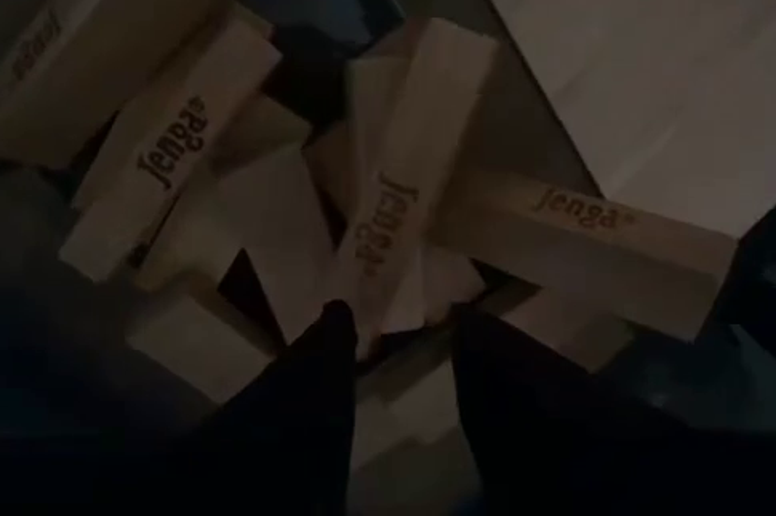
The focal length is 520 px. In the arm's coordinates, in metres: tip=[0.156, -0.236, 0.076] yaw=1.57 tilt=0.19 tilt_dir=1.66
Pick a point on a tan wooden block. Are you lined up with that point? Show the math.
Tan wooden block: pixel (239, 59)
Going straight down, the gripper lands at: (376, 270)
Offset right in the picture ≈ -0.031 m
Offset up in the picture ≈ 0.053 m
Picture right, in the arm's axes = (cos(yaw), sin(yaw)) = (cos(1.57), sin(1.57)) = (0.001, 1.000)
Picture up, in the arm's axes = (-sin(yaw), cos(yaw)) = (-1.000, 0.001)
Move = offset right * picture right + offset up * picture up = -0.031 * (0.001, 1.000) + 0.053 * (-1.000, 0.001) = (-0.053, -0.031) m
Goal = tip + move = (0.156, -0.236) + (-0.053, -0.031) = (0.103, -0.267) m
Length of the move = sqrt((-0.053)^2 + (-0.031)^2) = 0.061 m
Lined up (within 0.02 m)? 0.061 >= 0.02, so no
